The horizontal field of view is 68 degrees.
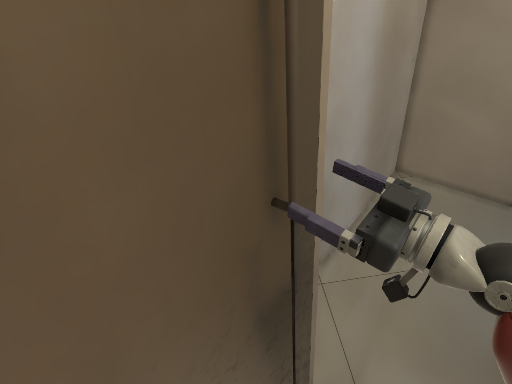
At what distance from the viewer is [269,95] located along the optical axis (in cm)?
46.6

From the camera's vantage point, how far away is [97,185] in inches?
12.32

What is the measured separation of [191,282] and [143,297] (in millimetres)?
74

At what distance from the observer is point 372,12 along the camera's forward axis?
1237 millimetres

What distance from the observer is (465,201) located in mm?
1940

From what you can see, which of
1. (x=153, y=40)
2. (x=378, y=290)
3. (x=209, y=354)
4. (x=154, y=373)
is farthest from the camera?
(x=378, y=290)

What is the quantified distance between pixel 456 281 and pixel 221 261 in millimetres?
278

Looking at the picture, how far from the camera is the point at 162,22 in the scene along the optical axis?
1.016 ft

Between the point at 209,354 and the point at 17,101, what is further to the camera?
the point at 209,354

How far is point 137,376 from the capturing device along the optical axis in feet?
1.462

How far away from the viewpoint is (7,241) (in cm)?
26.9

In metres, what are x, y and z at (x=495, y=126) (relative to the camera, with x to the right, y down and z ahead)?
(1.093, -0.299, 1.735)

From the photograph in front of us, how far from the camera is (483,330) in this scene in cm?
139.0

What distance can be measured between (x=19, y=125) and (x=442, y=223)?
15.57 inches

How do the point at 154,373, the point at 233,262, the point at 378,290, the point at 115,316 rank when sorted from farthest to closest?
the point at 378,290
the point at 233,262
the point at 154,373
the point at 115,316

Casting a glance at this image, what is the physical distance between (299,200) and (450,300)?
3.856ft

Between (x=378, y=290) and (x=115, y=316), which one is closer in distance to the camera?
(x=115, y=316)

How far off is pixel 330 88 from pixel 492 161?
1.124 m

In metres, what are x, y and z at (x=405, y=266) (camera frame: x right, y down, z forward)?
(0.646, 0.322, 1.643)

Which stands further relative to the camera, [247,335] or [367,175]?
[247,335]

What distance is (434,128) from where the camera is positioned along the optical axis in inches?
75.38

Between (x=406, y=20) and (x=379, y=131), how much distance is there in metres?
0.459

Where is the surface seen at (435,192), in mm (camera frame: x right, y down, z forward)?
(949, 3, 2011)
